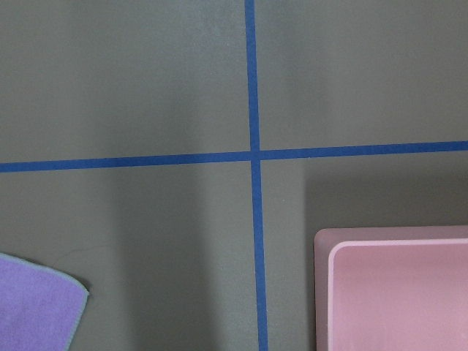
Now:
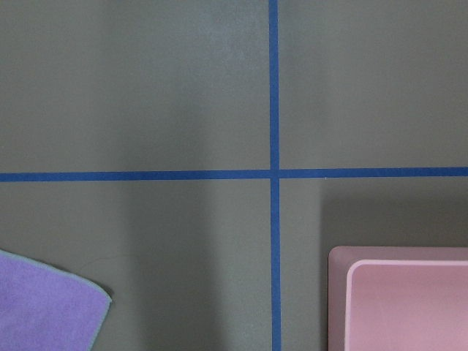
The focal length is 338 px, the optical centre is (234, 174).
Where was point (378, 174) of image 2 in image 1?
[364, 152]
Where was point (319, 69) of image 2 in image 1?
[299, 42]
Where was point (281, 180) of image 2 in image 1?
[262, 161]
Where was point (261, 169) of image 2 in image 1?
[241, 151]
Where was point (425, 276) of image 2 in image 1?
[415, 257]
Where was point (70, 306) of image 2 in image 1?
[47, 300]
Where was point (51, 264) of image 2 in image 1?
[25, 258]
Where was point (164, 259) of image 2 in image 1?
[142, 248]
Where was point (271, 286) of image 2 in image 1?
[255, 272]
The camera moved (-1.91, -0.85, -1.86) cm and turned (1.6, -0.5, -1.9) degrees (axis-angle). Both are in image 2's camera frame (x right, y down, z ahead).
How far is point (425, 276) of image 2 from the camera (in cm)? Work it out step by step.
Same point in image 1: (415, 257)
Lens distortion: small
Corrected for the turn = (415, 257) rotated by (-1.6, 0.5, 1.9) degrees = (417, 274)
Disparity in x = 417 - 425 = -8 px, too small to triangulate
Estimated depth: about 36.7 cm
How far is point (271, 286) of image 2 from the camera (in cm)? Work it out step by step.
Same point in image 1: (255, 272)
Lens distortion: small
Corrected for the turn = (255, 272) rotated by (-1.6, 0.5, 1.9) degrees = (255, 283)
Disparity in x = 255 - 271 = -16 px
Pixels from centre = 255 - 234 = 21 px
Depth = (focal length * move right - pixels from centre * move ahead) / disparity = (338 * (-1.91) - 21 * (-1.86)) / (-16) = (-645.58 - (-39.06)) / (-16) = -606.52 / (-16) = 37.9 cm
